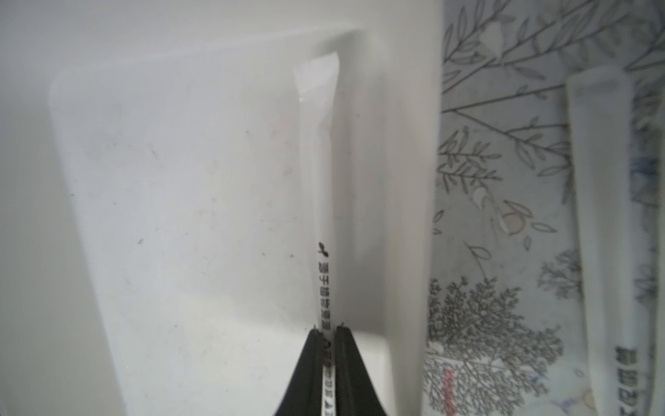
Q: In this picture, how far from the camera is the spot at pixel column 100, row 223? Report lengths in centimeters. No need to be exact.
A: approx. 12 cm
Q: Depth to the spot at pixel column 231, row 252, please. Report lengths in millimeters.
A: approx. 104 mm
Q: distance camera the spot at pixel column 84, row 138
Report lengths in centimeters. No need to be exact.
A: approx. 11 cm
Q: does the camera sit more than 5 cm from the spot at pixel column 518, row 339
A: yes
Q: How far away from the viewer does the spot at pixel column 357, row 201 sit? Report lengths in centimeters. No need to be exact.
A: approx. 9 cm
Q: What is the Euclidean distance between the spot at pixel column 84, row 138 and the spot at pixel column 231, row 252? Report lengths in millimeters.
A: approx. 88 mm
